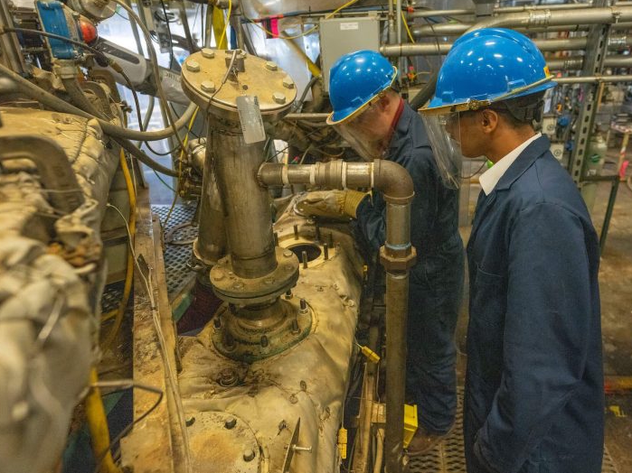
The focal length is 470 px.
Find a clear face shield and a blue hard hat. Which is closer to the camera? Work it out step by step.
Clear face shield: pixel (446, 145), depth ~ 131.1 cm
Blue hard hat: pixel (488, 70), depth ~ 96.7 cm
Comparison: 96.7 < 131.1
Closer to the camera: blue hard hat
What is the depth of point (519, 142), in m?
1.041
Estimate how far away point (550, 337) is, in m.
0.907
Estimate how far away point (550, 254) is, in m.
0.893
